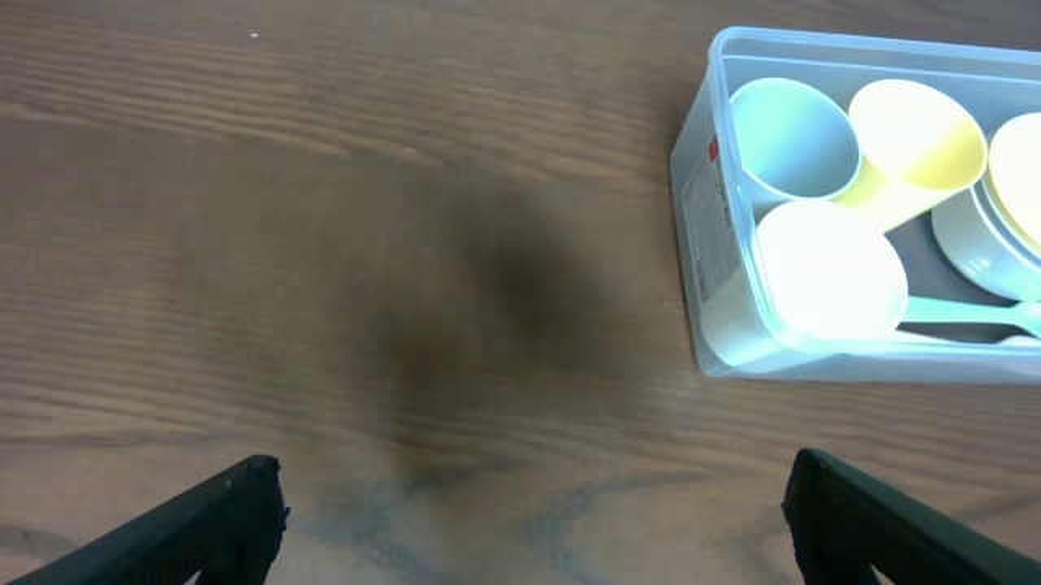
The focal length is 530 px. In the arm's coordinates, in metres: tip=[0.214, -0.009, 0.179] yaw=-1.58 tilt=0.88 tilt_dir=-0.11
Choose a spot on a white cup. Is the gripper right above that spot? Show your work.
White cup: pixel (830, 260)
Spot straight below the gripper: (473, 510)
Gap right in the image ~ 0.156 m
Gap up in the image ~ 0.107 m
Image right, in the arm's axes = (cos(yaw), sin(yaw)) = (cos(-1.58), sin(-1.58)) = (-0.009, -1.000)
Image up, in the arm's axes = (-sin(yaw), cos(yaw)) = (1.000, -0.009)
Move = gap right * image right + gap up * image up = 0.156 * (-0.009, -1.000) + 0.107 * (1.000, -0.009) = (0.106, -0.157) m
New position = tip + move = (0.214, -0.009) + (0.106, -0.157) = (0.320, -0.166) m
Distance to move = sqrt(0.106**2 + (-0.157)**2) = 0.189 m
Lined up (within 0.02 m)? 0.189 >= 0.02, so no
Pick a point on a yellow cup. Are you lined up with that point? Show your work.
Yellow cup: pixel (919, 135)
Spot straight below the gripper: (473, 510)
Gap right in the image ~ 0.242 m
Gap up in the image ~ 0.200 m
Image right, in the arm's axes = (cos(yaw), sin(yaw)) = (cos(-1.58), sin(-1.58)) = (-0.009, -1.000)
Image up, in the arm's axes = (-sin(yaw), cos(yaw)) = (1.000, -0.009)
Move = gap right * image right + gap up * image up = 0.242 * (-0.009, -1.000) + 0.200 * (1.000, -0.009) = (0.198, -0.244) m
New position = tip + move = (0.214, -0.009) + (0.198, -0.244) = (0.412, -0.253) m
Distance to move = sqrt(0.198**2 + (-0.244)**2) = 0.314 m
Lined up (within 0.02 m)? 0.314 >= 0.02, so no
